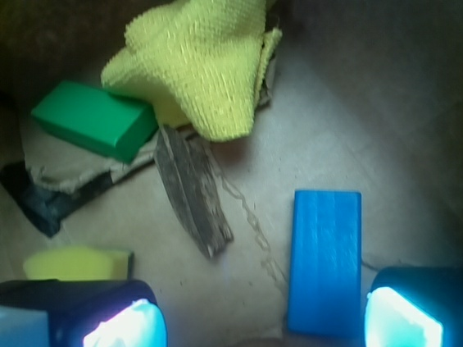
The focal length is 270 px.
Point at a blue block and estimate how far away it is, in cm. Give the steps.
Position in the image: (324, 275)
Edge pixels: (322, 335), (330, 191)
Apparent size = √((330 − 322)² + (335 − 191)²) = 144 px
True size ≈ 6.0 cm
Depth = focal length × true size ÷ apparent size = 270 × 6.0 ÷ 144 = 11.2 cm
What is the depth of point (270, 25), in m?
0.128
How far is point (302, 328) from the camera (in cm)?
11.0
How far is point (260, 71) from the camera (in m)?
0.121
